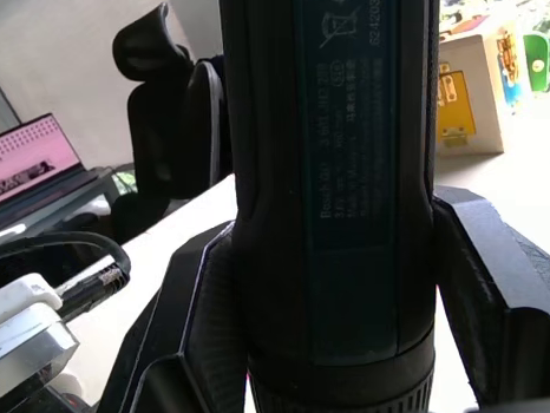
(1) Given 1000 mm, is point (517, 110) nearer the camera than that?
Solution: yes
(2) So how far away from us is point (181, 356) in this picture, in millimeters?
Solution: 61 mm
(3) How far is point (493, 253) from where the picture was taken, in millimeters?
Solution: 64 mm
